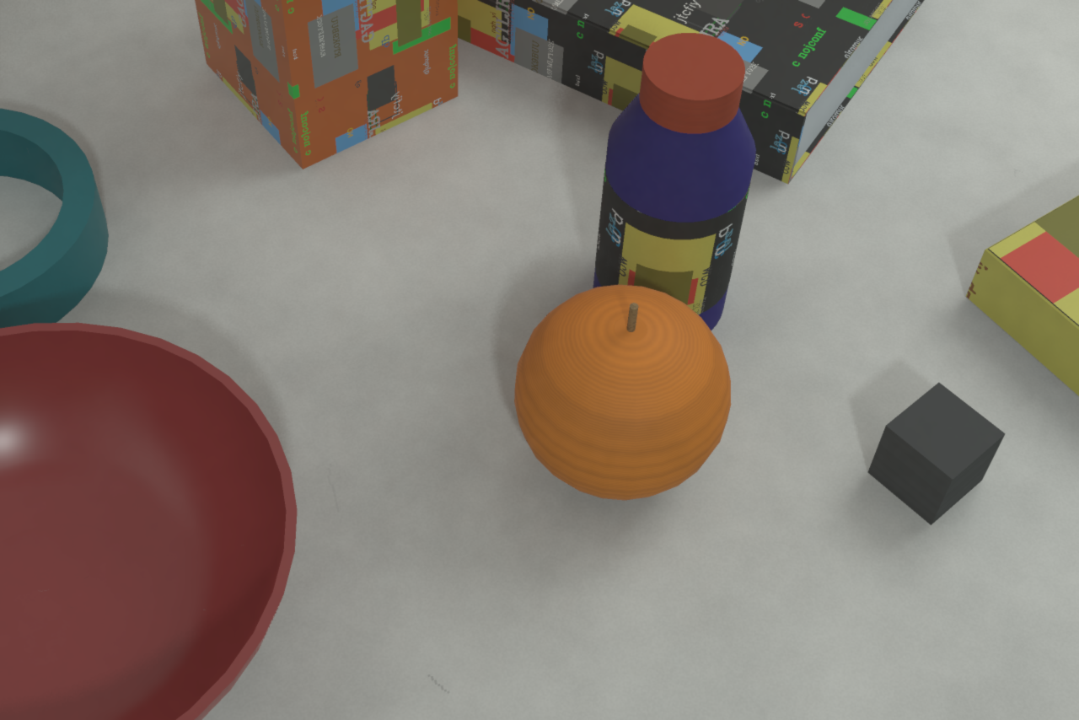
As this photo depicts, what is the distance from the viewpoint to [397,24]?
0.519 meters

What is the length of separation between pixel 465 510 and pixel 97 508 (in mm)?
112

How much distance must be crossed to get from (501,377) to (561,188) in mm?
91

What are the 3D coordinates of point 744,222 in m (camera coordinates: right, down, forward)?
(0.075, -0.050, 0.531)

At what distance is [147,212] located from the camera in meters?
0.523

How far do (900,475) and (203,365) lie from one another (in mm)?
215

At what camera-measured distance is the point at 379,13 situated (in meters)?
0.510

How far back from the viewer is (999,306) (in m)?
0.499

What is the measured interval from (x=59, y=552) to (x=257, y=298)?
114 mm

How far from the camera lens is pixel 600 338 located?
16.44 inches

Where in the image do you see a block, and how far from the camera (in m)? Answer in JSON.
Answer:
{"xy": [935, 453], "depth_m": 0.438}

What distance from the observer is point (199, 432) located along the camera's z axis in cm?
43.4

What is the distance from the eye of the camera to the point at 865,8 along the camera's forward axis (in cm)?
55.5

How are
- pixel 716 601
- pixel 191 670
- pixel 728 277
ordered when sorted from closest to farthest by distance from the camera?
pixel 191 670 → pixel 716 601 → pixel 728 277

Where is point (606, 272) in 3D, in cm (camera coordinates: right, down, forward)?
(2.2, -2.9, 48.1)

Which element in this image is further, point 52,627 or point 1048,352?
point 1048,352

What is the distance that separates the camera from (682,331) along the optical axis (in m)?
0.423

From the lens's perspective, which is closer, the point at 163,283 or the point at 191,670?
the point at 191,670
